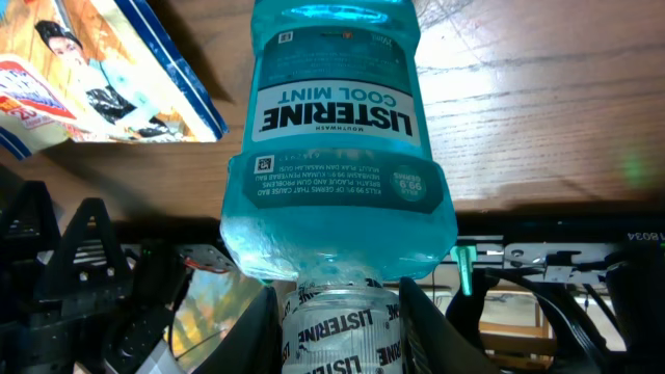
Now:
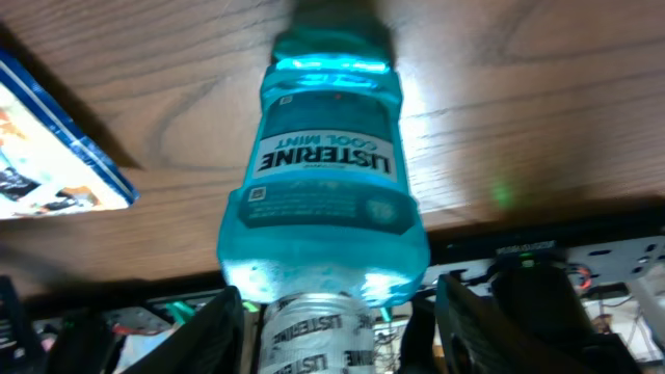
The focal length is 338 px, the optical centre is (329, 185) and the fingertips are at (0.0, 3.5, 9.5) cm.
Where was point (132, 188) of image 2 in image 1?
[221, 121]
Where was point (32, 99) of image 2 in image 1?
[134, 10]
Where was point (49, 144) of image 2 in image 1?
[147, 65]
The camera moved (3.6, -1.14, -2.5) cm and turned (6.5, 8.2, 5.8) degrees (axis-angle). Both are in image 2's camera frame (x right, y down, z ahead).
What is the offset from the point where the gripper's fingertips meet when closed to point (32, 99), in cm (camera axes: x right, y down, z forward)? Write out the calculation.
In image 1: (134, 10)
Lens distortion: small
Corrected for the turn = (134, 10) rotated by (-6.5, -8.2, -5.8) degrees = (59, 65)
Parallax in y = 65 − 99 = -34 px
Pixels from centre = 65 − 185 = -120 px
Depth = (focal length × move down − pixels from centre × move ahead) ÷ parallax = (338 × (-1.14) − (-120) × (-2.5)) ÷ (-34) = (-385.32 − 300) ÷ (-34) = -685.32 ÷ (-34) = 20.2 cm
Right of the camera ≈ -18.0 cm
Down from the camera ≈ -5.2 cm
From the fingertips = (right, down, depth) − fingertips = (-18.0, -5.2, 20.2) − (0.0, 3.5, 9.5) = (-18.0, -8.7, 10.7) cm
Is that point where the fingertips would close? no
